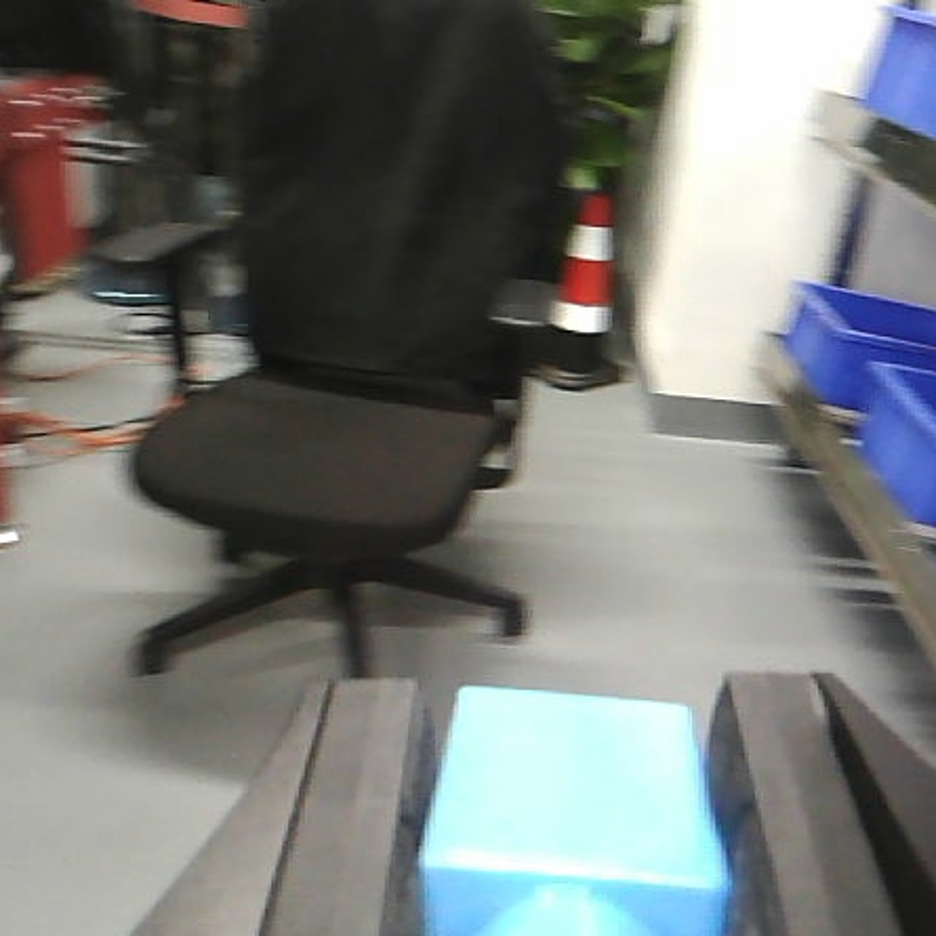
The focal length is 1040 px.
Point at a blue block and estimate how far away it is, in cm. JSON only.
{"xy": [575, 863], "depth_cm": 9.6}
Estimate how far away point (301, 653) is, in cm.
171.6
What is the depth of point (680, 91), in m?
2.384
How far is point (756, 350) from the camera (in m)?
2.433
